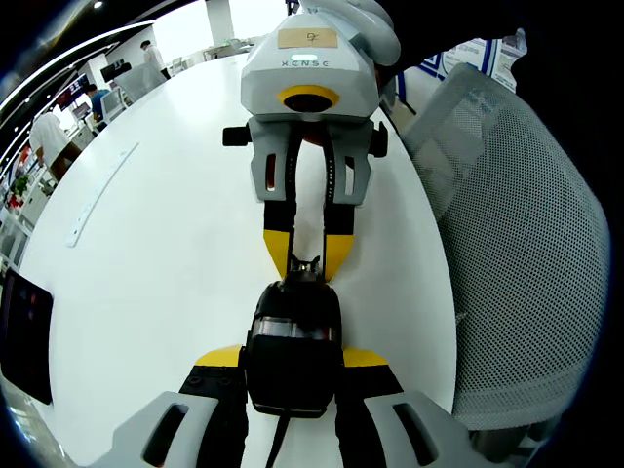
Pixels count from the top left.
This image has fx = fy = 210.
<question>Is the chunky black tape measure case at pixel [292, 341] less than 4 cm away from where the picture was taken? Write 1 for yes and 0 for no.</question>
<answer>0</answer>
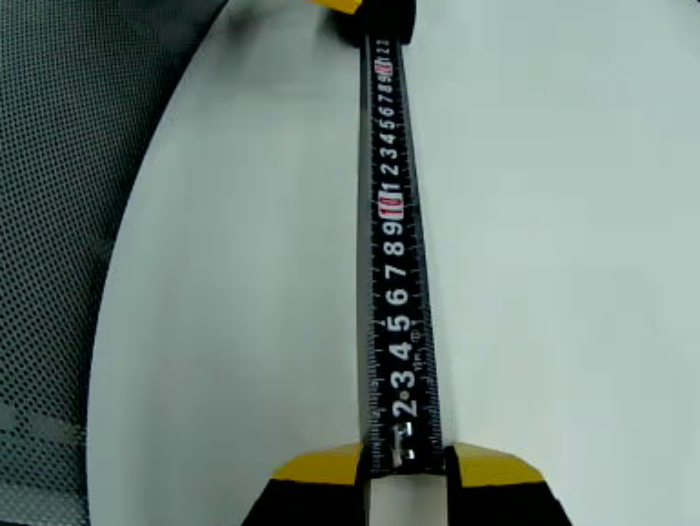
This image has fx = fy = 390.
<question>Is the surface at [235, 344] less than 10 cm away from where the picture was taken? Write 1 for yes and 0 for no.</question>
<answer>0</answer>
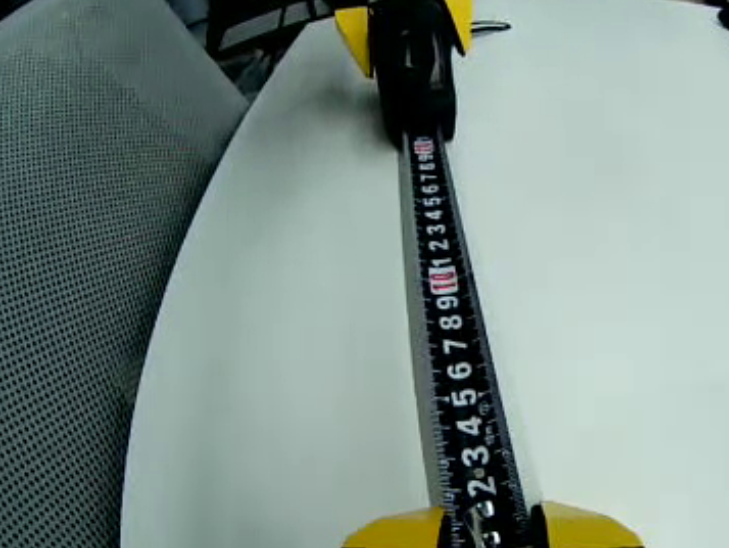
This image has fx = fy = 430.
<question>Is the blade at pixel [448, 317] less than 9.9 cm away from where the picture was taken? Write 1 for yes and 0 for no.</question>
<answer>0</answer>
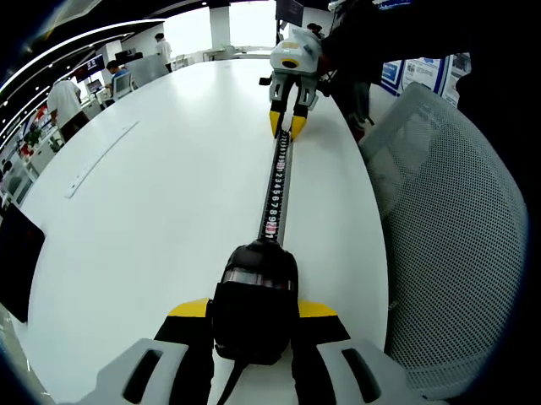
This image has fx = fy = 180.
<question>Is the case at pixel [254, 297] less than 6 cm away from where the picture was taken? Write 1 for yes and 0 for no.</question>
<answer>0</answer>
